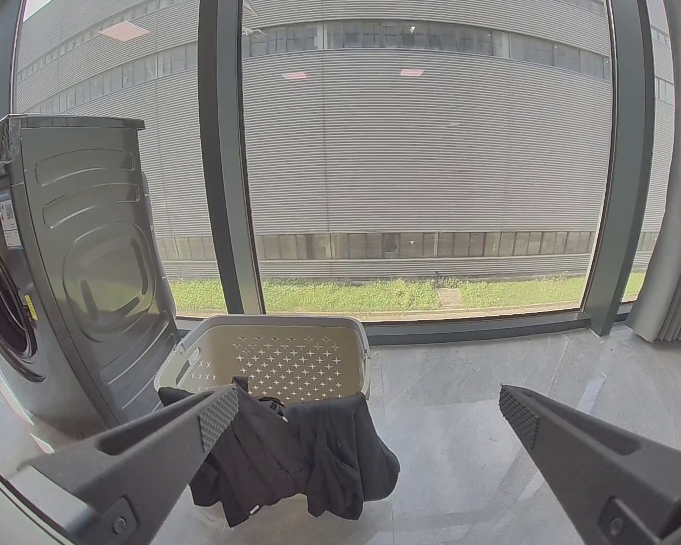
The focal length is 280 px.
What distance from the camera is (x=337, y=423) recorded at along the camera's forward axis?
1.300 ft

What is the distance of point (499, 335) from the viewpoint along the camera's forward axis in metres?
1.04

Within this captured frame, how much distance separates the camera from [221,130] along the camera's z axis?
0.75 m

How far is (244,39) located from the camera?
0.74m

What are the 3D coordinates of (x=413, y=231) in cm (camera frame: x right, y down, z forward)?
(26.2, -14.6, 98.7)

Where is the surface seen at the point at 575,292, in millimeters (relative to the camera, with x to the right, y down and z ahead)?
(1064, 115, 1044)

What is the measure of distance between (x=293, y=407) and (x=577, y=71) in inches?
54.13

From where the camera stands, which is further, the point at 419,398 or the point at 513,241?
the point at 513,241

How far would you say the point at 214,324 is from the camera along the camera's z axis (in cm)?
64.1

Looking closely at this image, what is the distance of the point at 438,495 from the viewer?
0.54 m

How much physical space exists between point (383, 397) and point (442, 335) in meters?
0.37

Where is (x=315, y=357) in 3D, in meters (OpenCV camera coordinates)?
(-0.062, 0.206, 0.676)

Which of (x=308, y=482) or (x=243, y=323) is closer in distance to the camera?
(x=308, y=482)

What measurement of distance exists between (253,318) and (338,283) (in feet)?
1.58

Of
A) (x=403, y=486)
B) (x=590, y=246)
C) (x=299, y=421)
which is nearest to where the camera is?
(x=299, y=421)

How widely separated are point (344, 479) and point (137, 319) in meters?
0.65

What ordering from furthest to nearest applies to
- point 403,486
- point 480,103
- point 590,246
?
point 590,246, point 480,103, point 403,486

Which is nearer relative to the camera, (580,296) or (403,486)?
(403,486)

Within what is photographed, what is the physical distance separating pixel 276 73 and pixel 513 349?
52.48 inches

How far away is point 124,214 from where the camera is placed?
62.0 centimetres

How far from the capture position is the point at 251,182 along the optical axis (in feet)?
3.13

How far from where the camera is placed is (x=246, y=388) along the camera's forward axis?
0.44 m

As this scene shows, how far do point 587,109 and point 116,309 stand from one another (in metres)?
1.67
